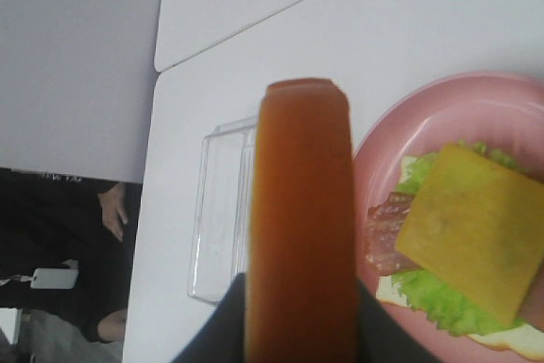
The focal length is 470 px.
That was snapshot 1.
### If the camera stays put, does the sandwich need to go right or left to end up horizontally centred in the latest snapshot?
left

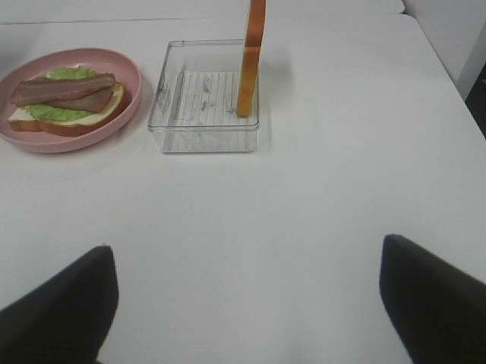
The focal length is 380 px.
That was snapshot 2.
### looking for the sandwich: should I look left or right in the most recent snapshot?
left

